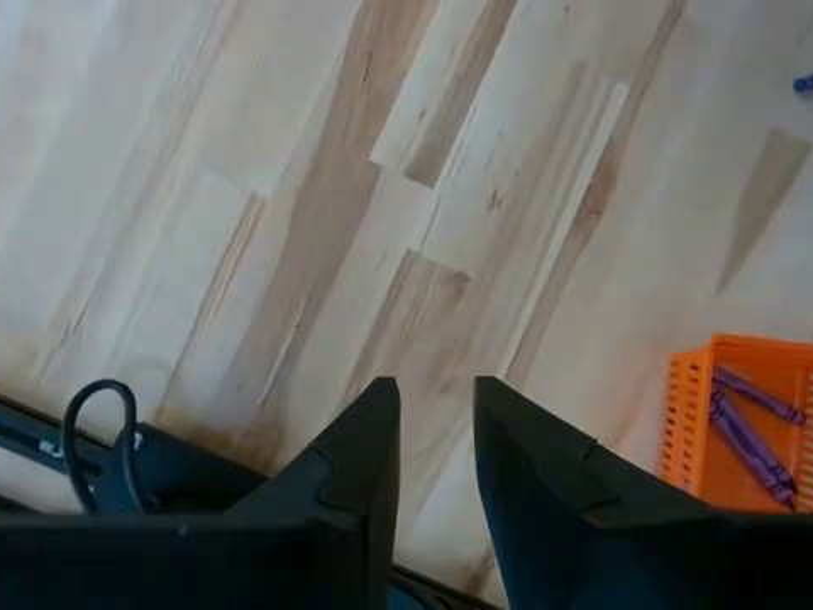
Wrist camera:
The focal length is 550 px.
<question>To bring the purple crayon @ (727, 378) and the gripper together by moving only the purple crayon @ (727, 378), which way should it go in the camera view: left or right?</question>
<answer>left</answer>
<question>Would shoving the purple crayon @ (727, 378) rightward bring it closer to the middle of the picture?</question>
<answer>no</answer>
